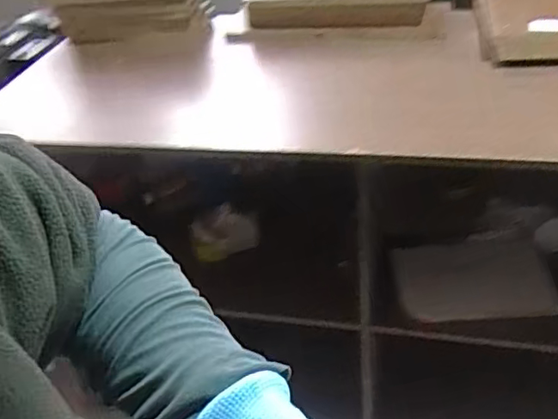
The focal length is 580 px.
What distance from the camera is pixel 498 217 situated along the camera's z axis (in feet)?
4.59

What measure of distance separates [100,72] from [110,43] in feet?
0.31

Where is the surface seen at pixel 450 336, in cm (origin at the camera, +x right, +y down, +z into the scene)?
(35.0, 25.9, 117.6)

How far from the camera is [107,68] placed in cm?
148.4

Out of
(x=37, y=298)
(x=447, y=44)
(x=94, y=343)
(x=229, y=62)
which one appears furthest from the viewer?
(x=229, y=62)

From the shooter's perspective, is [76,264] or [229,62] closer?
[76,264]

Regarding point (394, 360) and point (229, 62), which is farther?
point (394, 360)

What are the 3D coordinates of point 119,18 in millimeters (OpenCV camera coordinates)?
(-400, -477, 1445)

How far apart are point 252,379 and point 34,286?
0.10 metres

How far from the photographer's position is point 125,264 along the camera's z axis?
0.34 meters

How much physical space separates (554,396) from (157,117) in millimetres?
1369

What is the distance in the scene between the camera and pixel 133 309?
1.025ft

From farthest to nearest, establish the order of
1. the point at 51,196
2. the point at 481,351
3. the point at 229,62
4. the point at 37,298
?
the point at 481,351 > the point at 229,62 > the point at 51,196 > the point at 37,298

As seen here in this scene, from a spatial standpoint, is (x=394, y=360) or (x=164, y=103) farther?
(x=394, y=360)

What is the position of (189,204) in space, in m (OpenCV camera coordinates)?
(-0.237, -0.014, 1.533)

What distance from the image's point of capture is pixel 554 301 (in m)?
1.28

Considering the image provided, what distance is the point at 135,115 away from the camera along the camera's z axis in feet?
4.94

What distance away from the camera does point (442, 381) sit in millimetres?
1738

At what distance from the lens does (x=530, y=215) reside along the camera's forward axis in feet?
4.50

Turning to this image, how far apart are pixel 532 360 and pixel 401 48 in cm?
100.1

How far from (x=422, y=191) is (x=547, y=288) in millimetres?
357

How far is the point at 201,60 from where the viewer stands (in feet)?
4.57

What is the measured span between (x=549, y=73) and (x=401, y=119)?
31.6 centimetres
